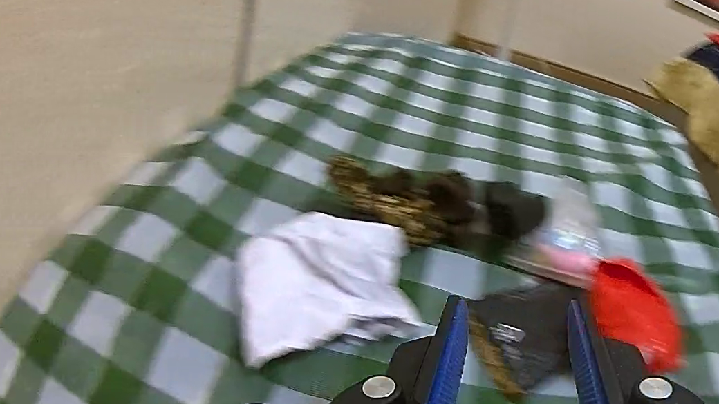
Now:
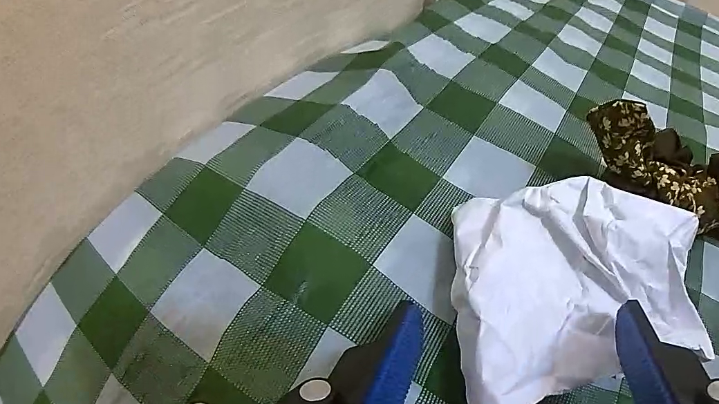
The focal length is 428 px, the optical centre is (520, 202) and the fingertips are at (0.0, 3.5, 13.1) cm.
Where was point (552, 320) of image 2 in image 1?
[289, 304]
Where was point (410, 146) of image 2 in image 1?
[214, 209]
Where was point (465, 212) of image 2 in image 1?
[244, 246]
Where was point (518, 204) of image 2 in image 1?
[273, 237]
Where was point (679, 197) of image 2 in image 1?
[397, 217]
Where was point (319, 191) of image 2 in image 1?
[159, 245]
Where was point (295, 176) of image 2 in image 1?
[145, 236]
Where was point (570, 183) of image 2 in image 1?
[307, 219]
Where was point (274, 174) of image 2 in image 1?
[132, 237]
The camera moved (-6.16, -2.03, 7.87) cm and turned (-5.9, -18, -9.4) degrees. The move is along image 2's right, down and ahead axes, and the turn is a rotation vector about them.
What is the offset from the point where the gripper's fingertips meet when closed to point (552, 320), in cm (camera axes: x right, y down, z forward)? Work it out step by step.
Match in image 1: (289, 304)
Lens distortion: too large to triangulate
Estimated depth ≈ 12.5 cm
Right of the camera ≈ 1.0 cm
Down from the camera ≈ 3.6 cm
Offset = (right, down, depth) − fingertips = (1.0, 3.6, 12.5) − (0.0, 3.5, 13.1) = (1.0, 0.1, -0.6) cm
Between the fingers? yes
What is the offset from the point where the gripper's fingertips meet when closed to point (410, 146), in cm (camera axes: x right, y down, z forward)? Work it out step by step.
Match in image 1: (214, 209)
Lens distortion: too large to triangulate
Estimated depth ≈ 17.9 cm
Right of the camera ≈ -4.8 cm
Down from the camera ≈ -2.4 cm
Offset = (right, down, depth) − fingertips = (-4.8, -2.4, 17.9) − (0.0, 3.5, 13.1) = (-4.8, -5.9, 4.8) cm
Between the fingers? no
